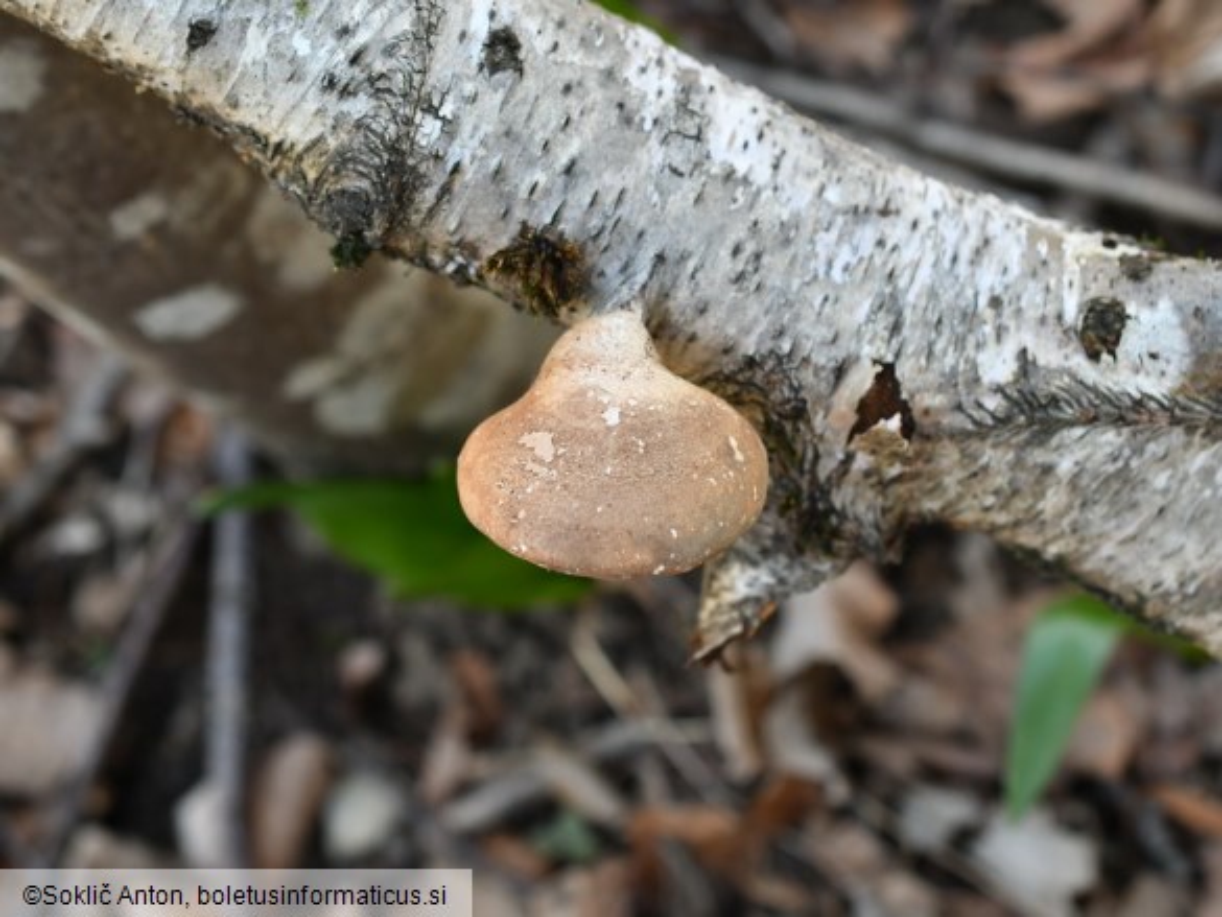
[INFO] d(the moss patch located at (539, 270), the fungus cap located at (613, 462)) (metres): 0.045
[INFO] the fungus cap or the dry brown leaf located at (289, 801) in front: fungus cap
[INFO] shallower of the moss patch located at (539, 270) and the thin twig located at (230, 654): moss patch
